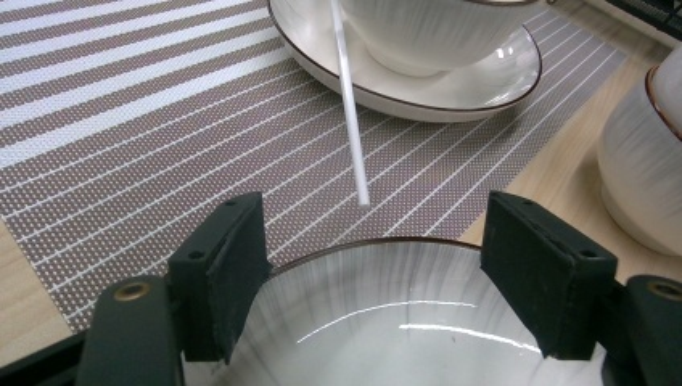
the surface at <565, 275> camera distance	67 millimetres
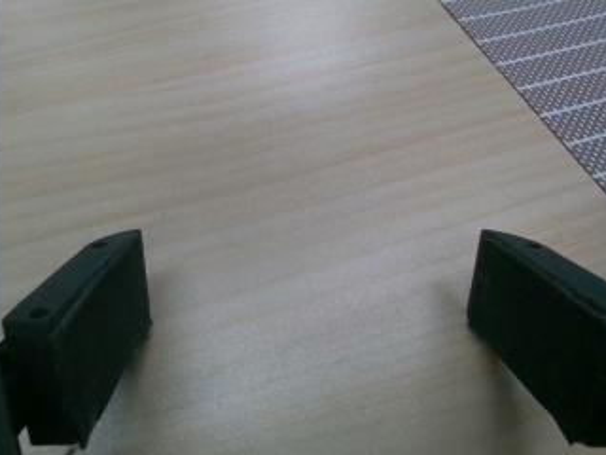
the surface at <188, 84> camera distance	138 millimetres
